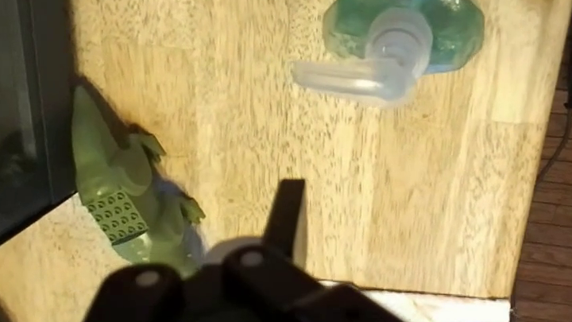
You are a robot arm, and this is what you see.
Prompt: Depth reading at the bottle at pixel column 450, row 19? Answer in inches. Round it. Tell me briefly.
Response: Looks like 9 in.

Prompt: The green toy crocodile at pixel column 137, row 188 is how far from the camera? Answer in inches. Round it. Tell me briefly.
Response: I'd estimate 16 in.

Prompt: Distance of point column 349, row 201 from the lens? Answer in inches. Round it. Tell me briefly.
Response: I'd estimate 16 in.

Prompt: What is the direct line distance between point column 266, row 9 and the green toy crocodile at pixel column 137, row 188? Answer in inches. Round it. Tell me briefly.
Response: Best guess: 6 in.

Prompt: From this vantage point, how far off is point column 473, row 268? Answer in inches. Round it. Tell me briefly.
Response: It's roughly 16 in from the lens.

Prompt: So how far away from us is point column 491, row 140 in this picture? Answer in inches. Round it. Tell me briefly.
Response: Point column 491, row 140 sits about 15 in away.

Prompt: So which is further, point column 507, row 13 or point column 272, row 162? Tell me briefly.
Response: I'd go with point column 272, row 162.

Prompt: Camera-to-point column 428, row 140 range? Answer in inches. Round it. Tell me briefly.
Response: Roughly 15 in from the viewpoint.

